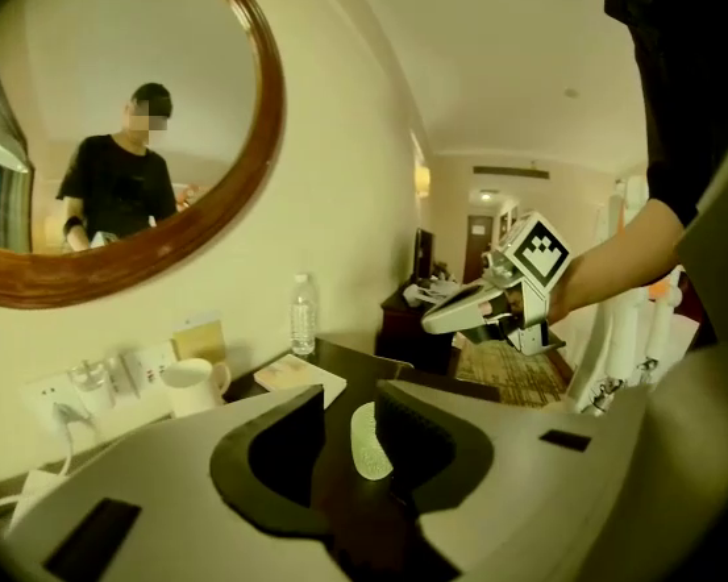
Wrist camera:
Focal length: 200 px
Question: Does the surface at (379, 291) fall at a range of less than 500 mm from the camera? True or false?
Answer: false

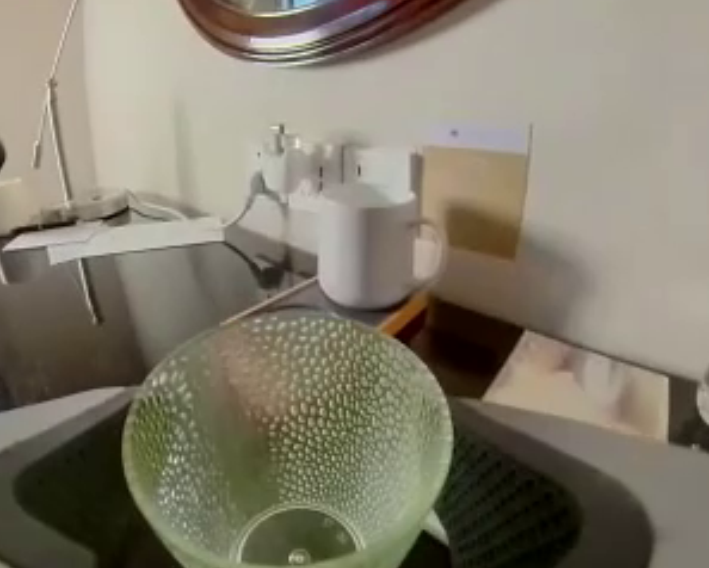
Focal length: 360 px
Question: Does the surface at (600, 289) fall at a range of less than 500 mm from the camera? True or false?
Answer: true

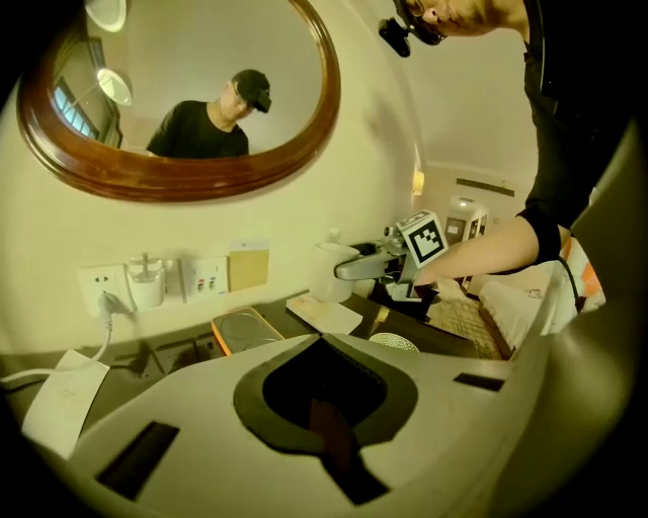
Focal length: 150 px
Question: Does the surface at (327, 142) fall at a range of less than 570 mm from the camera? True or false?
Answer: true

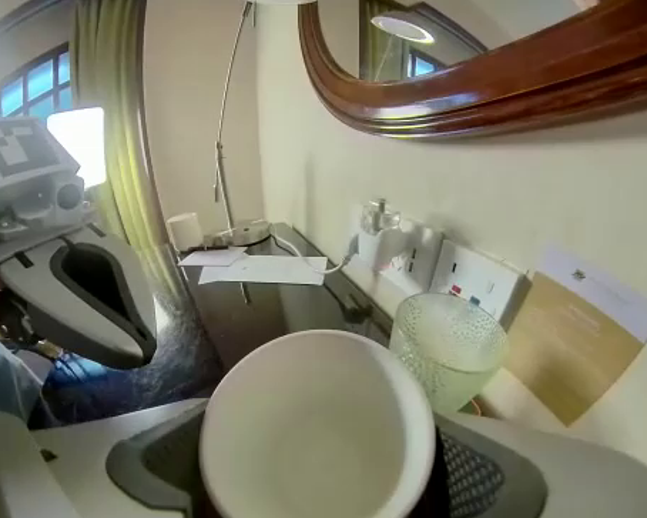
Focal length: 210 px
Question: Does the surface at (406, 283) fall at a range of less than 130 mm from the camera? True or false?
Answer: false

